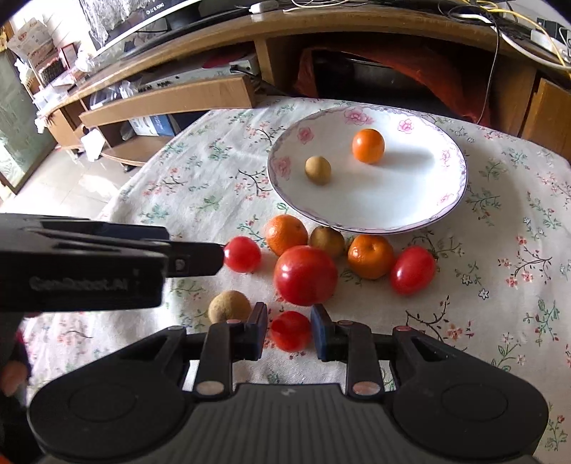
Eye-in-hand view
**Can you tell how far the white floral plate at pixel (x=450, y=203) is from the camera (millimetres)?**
about 171 mm

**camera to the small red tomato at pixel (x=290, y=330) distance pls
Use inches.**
about 6.1 in

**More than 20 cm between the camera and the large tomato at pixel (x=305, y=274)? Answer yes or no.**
no

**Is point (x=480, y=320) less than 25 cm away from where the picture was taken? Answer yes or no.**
yes

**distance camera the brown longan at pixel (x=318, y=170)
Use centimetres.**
about 23.3 cm

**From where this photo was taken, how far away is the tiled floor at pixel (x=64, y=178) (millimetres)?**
about 1178 mm

